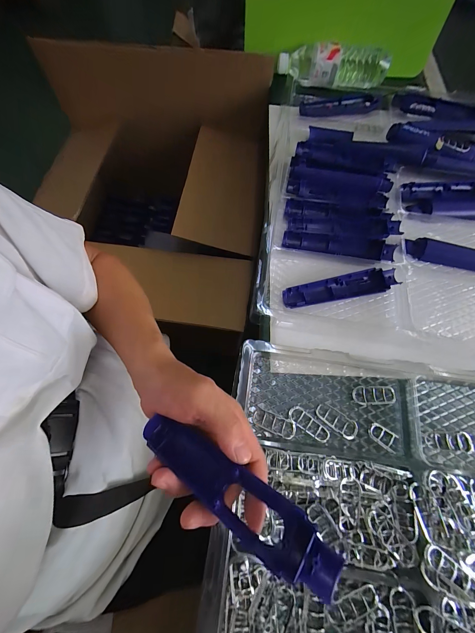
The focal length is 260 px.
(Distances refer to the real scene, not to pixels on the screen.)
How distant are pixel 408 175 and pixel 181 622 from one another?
3.304 feet

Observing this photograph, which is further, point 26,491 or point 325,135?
point 325,135

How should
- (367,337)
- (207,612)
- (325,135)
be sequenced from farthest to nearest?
(325,135), (367,337), (207,612)

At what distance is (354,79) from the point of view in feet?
1.906

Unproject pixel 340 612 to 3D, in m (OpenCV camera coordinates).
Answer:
(0.101, 0.291, 0.257)

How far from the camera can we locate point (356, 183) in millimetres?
432

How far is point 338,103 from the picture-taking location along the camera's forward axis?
54.7 cm

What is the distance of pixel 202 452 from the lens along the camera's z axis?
0.748 feet

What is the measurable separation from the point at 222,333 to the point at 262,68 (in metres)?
0.581

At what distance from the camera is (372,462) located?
0.293 m

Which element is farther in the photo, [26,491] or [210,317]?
[210,317]

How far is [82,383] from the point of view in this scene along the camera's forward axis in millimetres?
302

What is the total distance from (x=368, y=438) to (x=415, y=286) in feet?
0.772

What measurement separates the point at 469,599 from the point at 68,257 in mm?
525

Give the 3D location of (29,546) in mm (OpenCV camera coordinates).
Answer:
(-171, 188, 214)

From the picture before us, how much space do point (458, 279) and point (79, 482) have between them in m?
0.563

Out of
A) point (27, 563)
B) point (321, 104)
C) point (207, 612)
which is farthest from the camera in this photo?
point (321, 104)

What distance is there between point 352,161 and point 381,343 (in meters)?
0.322

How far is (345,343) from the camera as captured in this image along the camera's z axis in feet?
1.211

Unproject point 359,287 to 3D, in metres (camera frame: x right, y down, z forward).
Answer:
(0.181, -0.043, 0.387)

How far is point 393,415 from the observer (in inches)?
12.89

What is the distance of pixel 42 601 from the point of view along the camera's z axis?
10.51 inches

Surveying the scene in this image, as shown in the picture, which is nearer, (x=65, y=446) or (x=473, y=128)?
(x=65, y=446)
